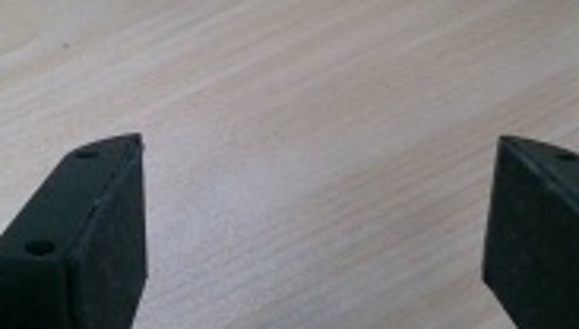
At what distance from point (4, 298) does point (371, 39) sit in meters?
0.12

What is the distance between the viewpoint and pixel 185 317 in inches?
5.10

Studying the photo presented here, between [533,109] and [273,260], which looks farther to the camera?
[533,109]

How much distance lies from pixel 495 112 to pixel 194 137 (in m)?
0.07

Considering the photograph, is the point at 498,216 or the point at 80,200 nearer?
the point at 80,200

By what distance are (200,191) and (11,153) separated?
0.139 ft

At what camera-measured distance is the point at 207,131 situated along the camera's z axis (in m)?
0.15

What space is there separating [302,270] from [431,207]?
32 mm

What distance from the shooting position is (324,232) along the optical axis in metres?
0.14

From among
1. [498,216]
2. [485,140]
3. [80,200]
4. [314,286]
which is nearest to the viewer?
[80,200]

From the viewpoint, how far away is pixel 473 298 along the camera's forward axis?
0.14 metres

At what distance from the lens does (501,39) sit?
17.4 centimetres

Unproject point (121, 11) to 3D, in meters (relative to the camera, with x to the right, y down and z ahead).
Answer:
(-0.042, -0.038, 0.171)

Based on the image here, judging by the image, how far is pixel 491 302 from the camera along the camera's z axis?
0.14m

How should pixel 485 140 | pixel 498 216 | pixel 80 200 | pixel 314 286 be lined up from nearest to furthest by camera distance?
1. pixel 80 200
2. pixel 498 216
3. pixel 314 286
4. pixel 485 140

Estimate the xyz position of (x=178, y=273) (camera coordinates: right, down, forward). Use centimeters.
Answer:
(-2.2, 2.2, 13.4)

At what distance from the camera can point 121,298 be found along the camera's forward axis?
9.1 cm

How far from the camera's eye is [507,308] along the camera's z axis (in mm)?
104

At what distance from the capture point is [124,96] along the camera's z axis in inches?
6.18

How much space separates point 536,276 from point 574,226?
1.3 cm

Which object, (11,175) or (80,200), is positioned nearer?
(80,200)

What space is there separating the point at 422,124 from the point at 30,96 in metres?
0.09

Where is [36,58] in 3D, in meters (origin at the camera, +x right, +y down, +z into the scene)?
(-0.060, -0.025, 0.161)
